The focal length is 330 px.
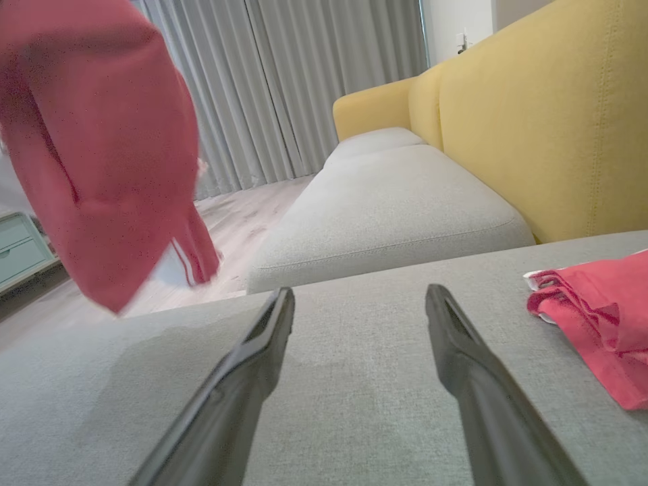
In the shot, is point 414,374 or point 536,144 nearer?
point 414,374

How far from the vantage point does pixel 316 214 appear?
0.784m

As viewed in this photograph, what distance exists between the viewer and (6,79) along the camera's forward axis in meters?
0.226

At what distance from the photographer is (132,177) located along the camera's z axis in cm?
26.0

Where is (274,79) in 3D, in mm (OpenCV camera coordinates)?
(-475, -1584, 3423)

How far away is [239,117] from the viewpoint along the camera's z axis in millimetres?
3587

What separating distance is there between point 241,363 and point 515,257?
373 mm

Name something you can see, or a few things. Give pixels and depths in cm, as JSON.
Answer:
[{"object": "garment", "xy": [98, 155], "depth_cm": 24.3}]

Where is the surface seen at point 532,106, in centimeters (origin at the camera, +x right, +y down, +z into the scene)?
(37.2, -24.4, 57.5)

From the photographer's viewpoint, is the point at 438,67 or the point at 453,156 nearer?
the point at 453,156

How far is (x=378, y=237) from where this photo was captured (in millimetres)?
611

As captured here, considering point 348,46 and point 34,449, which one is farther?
point 348,46

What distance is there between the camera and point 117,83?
9.58 inches

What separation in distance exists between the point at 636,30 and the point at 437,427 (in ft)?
1.748

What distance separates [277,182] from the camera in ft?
12.321

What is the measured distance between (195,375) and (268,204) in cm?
253.8

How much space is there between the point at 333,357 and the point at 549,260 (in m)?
0.255

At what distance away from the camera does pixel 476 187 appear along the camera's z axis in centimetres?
72.5
